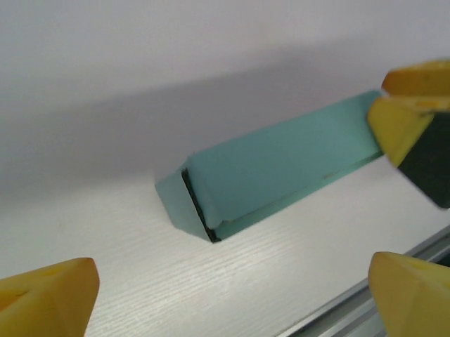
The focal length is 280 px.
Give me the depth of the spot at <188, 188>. 13.4 cm
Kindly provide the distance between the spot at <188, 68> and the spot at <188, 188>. 14.7 cm
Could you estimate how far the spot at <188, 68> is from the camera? 24.3 cm
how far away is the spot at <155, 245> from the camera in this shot 22.4 cm
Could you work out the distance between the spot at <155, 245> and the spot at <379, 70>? 33.7 cm
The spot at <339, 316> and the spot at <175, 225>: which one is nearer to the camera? the spot at <175, 225>
